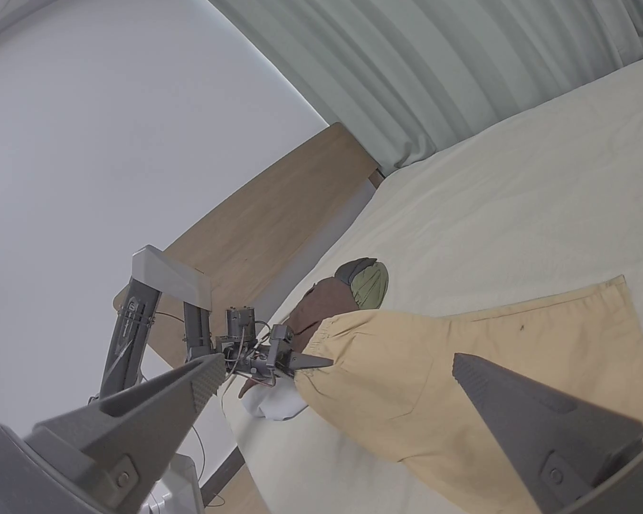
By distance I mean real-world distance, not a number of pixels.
What's the spatial distance between the spot at <217, 275> and the spot at <449, 241>?
roughly 853 mm
Estimate the true distance between the spot at <417, 106> and the spot at <549, 146>.
771 mm or so.
What's the camera's distance to the spot at <549, 146>?
The depth is 467 mm.
Roughly how far is the spot at <382, 57> from the spot at <188, 129> in the actual scene?
Close to 1026 mm.
How far off is the spot at <331, 366> from whoever took this picture?
369 mm from the camera.
Check: the spot at <449, 241> nearer than 900 mm to camera?
Yes
Give me the depth of the spot at <417, 106>.
Close to 1061 mm.
Is distance camera to the spot at <188, 129> smaller than 2000 mm?
Yes
